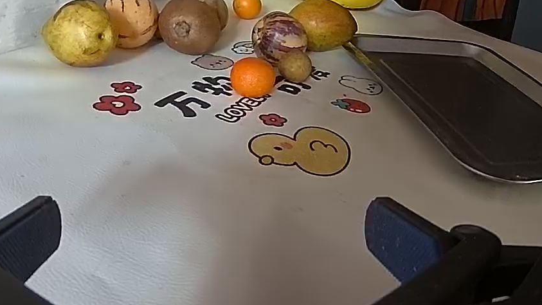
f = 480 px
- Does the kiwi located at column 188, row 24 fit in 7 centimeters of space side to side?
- yep
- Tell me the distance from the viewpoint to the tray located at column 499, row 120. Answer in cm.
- about 35.9 centimeters
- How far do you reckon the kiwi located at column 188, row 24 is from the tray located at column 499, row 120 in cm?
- about 28.3 centimeters
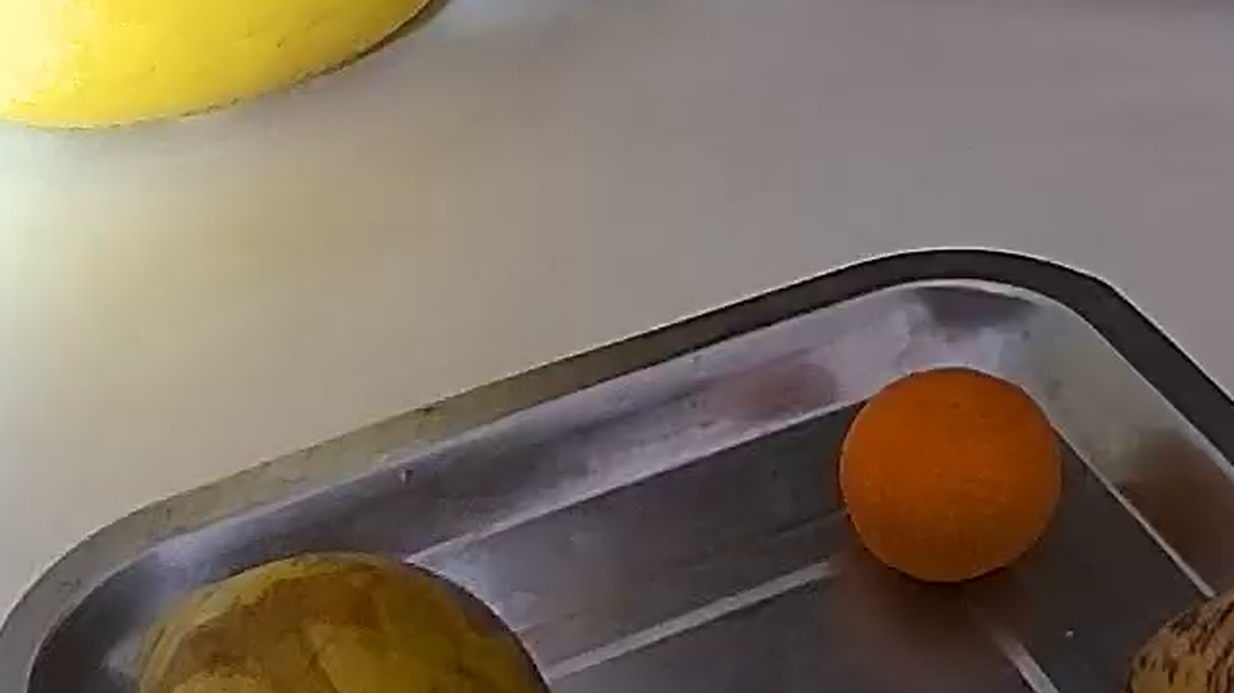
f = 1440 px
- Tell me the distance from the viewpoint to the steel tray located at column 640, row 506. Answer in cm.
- about 23.7 centimeters
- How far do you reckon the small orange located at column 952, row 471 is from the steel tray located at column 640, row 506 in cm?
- about 5.7 centimeters
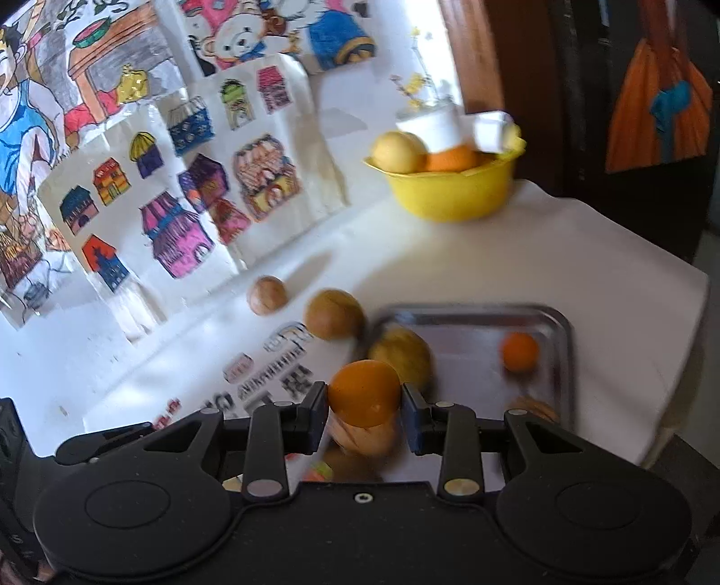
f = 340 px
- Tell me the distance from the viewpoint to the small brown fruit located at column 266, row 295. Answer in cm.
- about 39.7 centimeters
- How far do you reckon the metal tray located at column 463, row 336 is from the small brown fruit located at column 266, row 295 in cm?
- about 23.4 centimeters
